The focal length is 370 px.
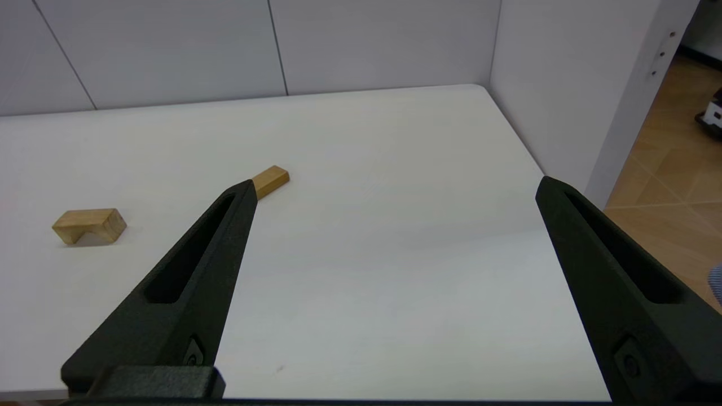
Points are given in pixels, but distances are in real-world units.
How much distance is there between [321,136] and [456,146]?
0.206 meters

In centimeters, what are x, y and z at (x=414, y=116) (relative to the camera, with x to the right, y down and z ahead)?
(8.6, -14.7, 59.9)

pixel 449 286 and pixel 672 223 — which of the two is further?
pixel 672 223

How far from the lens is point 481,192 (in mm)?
436

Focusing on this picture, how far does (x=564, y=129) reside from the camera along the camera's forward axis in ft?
1.357

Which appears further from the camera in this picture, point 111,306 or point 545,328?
point 111,306

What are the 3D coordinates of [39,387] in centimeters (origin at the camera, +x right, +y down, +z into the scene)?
(-25.4, 14.4, 28.7)

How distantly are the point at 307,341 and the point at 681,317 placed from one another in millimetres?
268

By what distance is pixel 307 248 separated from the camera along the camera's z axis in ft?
1.257

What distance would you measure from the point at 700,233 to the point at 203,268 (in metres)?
1.669

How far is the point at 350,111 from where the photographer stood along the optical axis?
0.631 meters

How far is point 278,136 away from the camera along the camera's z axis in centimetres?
58.0

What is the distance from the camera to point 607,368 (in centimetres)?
8.6

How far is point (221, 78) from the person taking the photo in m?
0.651

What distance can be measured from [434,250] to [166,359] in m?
0.321

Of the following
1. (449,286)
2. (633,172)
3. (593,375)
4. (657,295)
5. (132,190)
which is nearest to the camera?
(657,295)

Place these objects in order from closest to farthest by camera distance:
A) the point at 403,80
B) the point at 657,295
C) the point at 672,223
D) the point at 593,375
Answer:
1. the point at 657,295
2. the point at 593,375
3. the point at 403,80
4. the point at 672,223

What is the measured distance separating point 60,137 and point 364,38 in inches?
21.92

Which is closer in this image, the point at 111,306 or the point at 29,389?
the point at 29,389

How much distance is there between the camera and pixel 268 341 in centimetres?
30.3

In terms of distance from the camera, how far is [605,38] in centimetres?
33.7

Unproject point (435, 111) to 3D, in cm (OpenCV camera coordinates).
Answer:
(12.3, -15.8, 60.9)

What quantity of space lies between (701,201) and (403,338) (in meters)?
1.642
